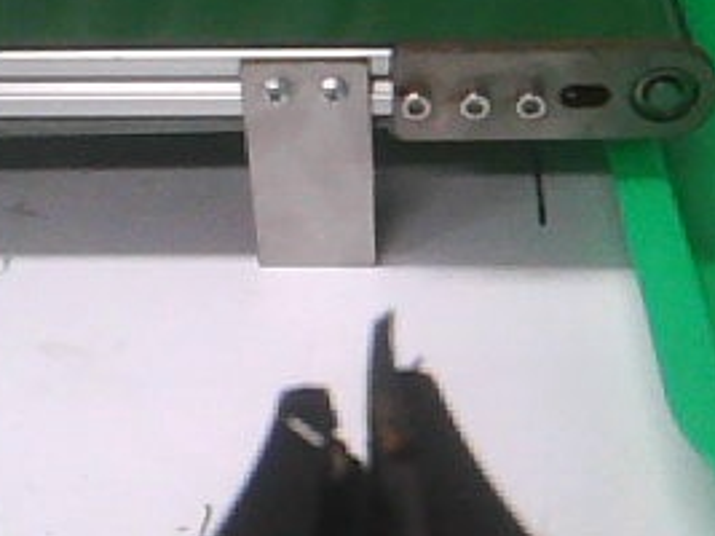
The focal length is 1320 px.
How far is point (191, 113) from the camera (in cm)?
34.3
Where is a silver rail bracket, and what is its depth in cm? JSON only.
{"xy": [306, 105], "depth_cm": 33.7}
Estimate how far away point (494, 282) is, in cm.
36.0
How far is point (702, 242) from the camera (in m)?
0.369
